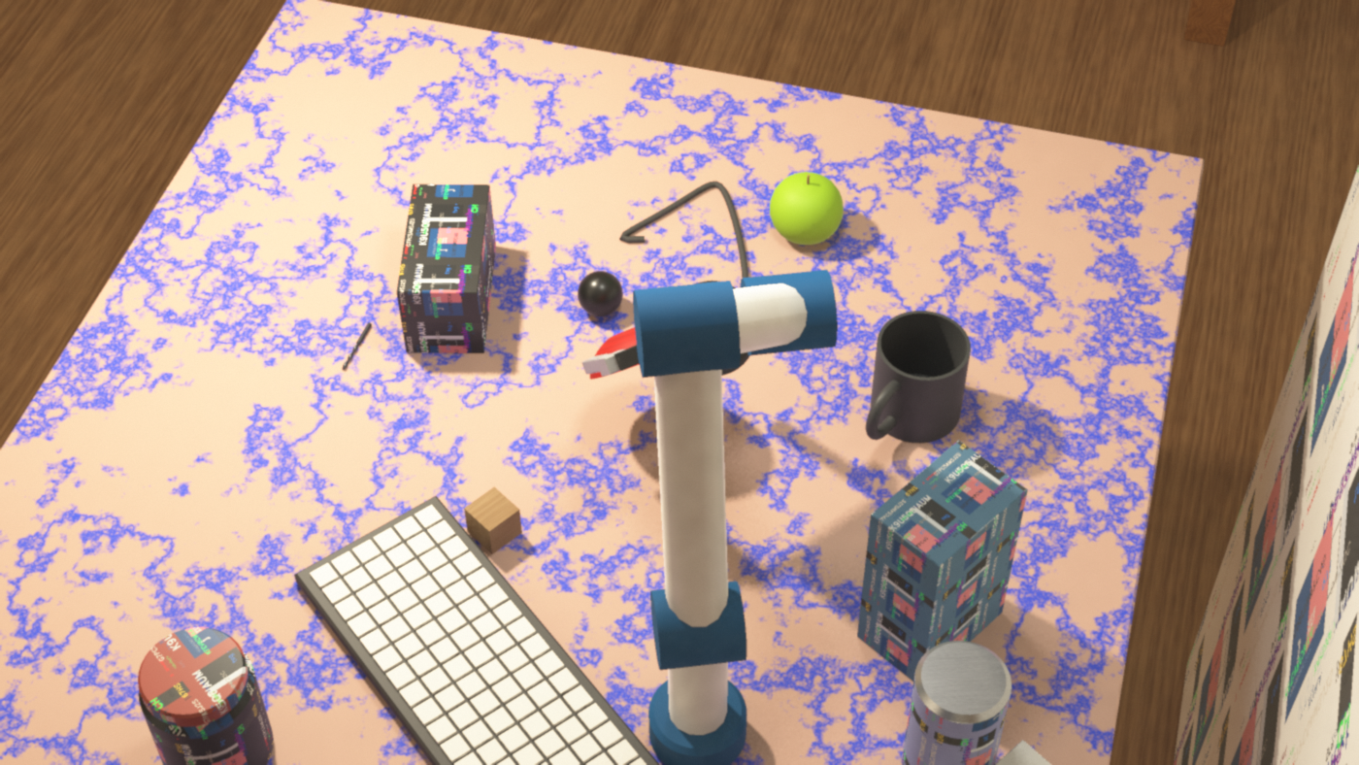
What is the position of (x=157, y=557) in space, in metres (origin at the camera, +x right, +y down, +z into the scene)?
(-0.413, 0.139, 1.591)

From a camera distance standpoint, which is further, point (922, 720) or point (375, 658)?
point (375, 658)

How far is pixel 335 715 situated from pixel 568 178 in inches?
23.50

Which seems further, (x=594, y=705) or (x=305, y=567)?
(x=305, y=567)

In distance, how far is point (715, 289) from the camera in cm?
121.7

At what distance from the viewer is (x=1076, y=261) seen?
1798 mm

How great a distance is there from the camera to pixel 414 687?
4.894ft

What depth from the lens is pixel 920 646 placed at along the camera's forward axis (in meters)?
1.473

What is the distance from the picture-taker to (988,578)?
58.33 inches

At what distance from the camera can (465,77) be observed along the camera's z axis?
1.965 metres

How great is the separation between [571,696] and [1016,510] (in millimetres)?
354

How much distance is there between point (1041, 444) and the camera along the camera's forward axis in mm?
1662

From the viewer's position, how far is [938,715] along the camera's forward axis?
4.456 feet

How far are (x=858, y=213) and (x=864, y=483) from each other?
0.313 m

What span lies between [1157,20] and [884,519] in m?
2.113

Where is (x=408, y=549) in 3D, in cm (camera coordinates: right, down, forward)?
(-21.2, 13.1, 157.4)

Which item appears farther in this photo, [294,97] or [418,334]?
[294,97]
